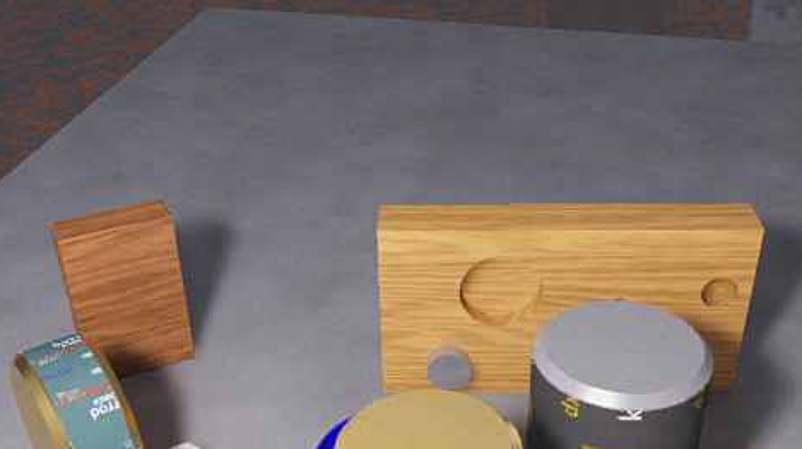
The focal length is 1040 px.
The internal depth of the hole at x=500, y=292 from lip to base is 11 mm.
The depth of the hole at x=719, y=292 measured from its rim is 15 mm.
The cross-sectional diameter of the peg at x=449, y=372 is 24 mm.
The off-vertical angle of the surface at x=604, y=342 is 90°.
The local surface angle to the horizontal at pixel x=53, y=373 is 12°.
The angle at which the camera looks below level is 29°.
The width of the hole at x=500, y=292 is 43 mm.
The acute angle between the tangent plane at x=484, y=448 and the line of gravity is 90°.
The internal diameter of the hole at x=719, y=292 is 19 mm.
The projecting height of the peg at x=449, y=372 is 9 mm.
